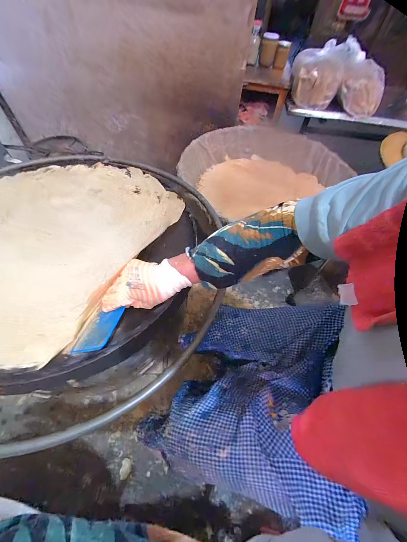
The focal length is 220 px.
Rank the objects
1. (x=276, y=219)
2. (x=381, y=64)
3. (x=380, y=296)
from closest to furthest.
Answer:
(x=380, y=296) → (x=276, y=219) → (x=381, y=64)

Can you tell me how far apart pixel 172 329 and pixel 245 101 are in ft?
3.737

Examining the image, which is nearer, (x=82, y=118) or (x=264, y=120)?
(x=264, y=120)

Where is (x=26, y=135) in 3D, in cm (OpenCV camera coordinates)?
(-103.1, -79.0, 128.2)

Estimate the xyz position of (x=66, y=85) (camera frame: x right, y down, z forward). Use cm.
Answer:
(-72.0, -97.3, 115.2)

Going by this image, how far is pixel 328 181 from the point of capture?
1033mm

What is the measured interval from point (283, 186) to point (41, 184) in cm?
99.2

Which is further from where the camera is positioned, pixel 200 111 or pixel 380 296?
pixel 200 111

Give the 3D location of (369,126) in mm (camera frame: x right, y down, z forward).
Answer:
(721, -632, 955)

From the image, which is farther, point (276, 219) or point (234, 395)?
point (234, 395)

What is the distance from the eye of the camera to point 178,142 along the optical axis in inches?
53.24

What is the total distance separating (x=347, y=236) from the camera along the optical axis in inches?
10.50

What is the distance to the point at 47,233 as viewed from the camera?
1.752 ft

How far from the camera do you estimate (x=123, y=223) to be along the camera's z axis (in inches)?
22.90

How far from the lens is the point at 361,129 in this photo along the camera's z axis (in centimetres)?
97.9

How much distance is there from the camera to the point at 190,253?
38.1cm

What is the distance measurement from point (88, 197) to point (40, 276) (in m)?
0.282

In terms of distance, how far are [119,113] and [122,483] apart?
65.33 inches

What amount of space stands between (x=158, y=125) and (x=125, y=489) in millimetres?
1627

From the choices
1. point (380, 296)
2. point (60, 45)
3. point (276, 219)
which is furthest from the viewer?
point (60, 45)

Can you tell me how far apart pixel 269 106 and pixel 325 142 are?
32.8cm

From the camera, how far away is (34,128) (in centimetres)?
126.3

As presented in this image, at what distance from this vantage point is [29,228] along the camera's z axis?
1.766ft
